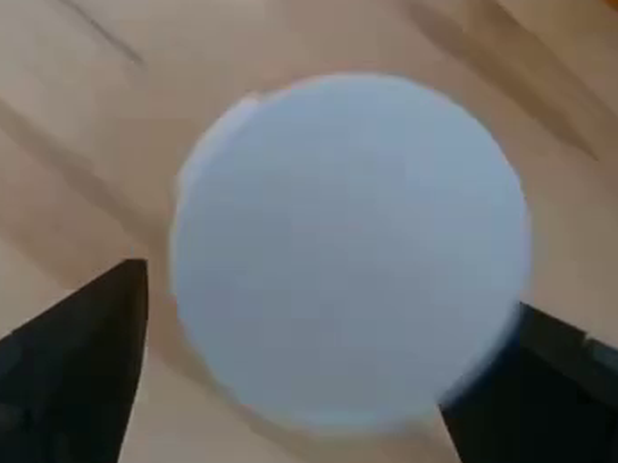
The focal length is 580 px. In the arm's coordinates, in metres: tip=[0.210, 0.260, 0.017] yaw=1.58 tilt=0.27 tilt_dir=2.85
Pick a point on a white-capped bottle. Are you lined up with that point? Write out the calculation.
White-capped bottle: at (350, 247)
Where the gripper would land: (288, 282)
Error right in the image: about 0.000 m
Error up in the image: about 0.015 m
Image right, in the arm's axes = (cos(yaw), sin(yaw)) = (cos(1.58), sin(1.58)) = (-0.009, 1.000)
Image up, in the arm's axes = (-sin(yaw), cos(yaw)) = (-1.000, -0.009)
Move = error right * image right + error up * image up = 0.000 * (-0.009, 1.000) + 0.015 * (-1.000, -0.009) = (-0.015, 0.000) m
Goal = tip + move = (0.210, 0.260) + (-0.015, 0.000) = (0.195, 0.260) m
Distance to move = sqrt((-0.015)^2 + 0.000^2) = 0.015 m
Lined up (within 0.02 m)? 0.015 < 0.02, so yes
